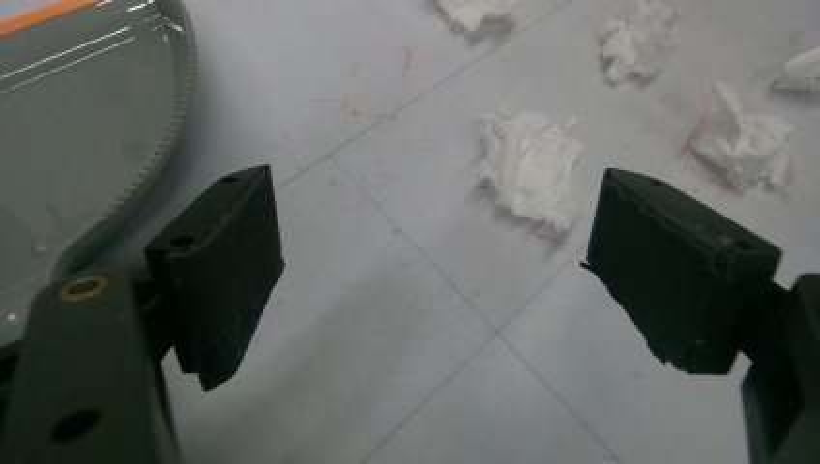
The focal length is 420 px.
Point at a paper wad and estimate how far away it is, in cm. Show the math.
Location: (530, 169)
Edge pixels: (479, 168), (572, 174)
Span in pixels = √((572 - 479)² + (174 - 168)²) = 93 px
Actual span ≈ 3.7 cm
Distance from the camera = focal length × actual span / span in pixels = 420 × 3.7 / 93 = 16.7 cm
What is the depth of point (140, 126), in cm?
16.4
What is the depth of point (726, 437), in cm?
12.8
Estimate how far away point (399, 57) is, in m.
0.190
